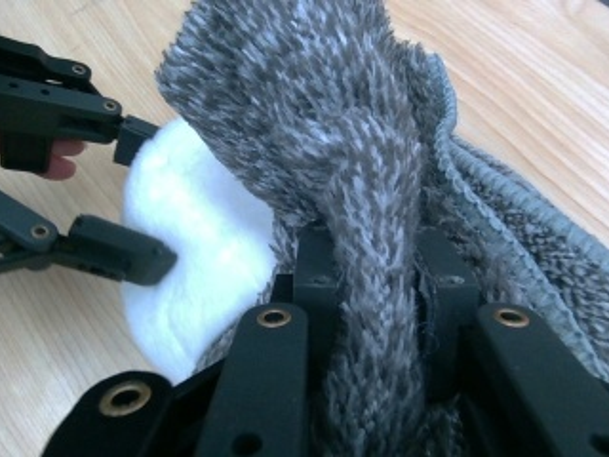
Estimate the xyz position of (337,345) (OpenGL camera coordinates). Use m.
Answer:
(0.006, -0.022, -0.078)

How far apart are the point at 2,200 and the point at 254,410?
137 mm

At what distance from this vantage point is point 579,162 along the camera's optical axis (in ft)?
0.772

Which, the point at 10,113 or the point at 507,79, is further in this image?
the point at 507,79

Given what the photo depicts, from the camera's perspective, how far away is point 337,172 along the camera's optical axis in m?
0.086

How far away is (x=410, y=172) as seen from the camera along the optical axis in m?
0.084

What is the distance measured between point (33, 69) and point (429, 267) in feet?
0.644

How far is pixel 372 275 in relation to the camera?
77 millimetres

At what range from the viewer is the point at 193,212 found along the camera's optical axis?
0.510ft

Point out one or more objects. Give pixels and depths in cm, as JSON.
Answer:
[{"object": "knit", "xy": [370, 134], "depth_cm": 8.5}]

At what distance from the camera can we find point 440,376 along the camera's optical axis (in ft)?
0.252

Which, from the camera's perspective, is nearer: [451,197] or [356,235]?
[356,235]

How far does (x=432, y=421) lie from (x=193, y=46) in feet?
0.330

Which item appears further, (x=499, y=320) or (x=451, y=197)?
(x=451, y=197)

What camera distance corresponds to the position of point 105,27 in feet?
1.071

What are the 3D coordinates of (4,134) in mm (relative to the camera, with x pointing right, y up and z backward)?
(-130, 41, -189)

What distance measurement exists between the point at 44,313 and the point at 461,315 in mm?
249

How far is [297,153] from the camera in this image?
0.298ft
